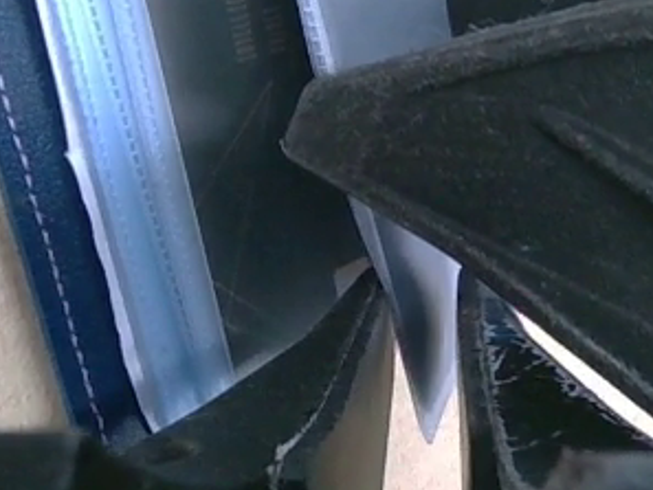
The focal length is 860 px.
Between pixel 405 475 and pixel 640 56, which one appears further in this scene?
pixel 405 475

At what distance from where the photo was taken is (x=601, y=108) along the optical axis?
0.323 ft

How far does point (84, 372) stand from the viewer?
0.148 m

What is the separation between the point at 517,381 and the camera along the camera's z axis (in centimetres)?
9.2

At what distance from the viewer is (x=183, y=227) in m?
0.144

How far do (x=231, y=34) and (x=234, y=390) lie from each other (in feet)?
0.213

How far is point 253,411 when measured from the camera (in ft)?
0.287

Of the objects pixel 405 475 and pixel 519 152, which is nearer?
pixel 519 152

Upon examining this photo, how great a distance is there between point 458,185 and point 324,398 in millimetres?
36

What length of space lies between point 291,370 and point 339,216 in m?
0.064

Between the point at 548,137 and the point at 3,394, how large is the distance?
94mm

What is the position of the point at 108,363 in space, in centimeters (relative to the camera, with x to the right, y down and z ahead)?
(-3.4, 1.8, 14.8)

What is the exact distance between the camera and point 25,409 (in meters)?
0.147

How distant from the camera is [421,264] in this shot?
143 mm

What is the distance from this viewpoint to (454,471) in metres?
0.211

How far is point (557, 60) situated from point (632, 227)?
2.3cm

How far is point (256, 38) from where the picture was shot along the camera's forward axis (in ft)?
0.461

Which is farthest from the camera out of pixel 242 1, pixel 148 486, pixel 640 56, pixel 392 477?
pixel 392 477

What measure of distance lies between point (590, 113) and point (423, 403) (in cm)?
6.5

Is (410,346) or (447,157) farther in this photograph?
(410,346)

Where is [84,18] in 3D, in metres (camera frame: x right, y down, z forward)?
(-0.035, -0.034, 0.130)

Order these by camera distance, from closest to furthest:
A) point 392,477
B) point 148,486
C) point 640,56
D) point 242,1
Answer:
point 148,486, point 640,56, point 242,1, point 392,477

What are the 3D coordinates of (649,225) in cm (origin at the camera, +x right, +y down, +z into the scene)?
(4.0, -0.2, 10.2)
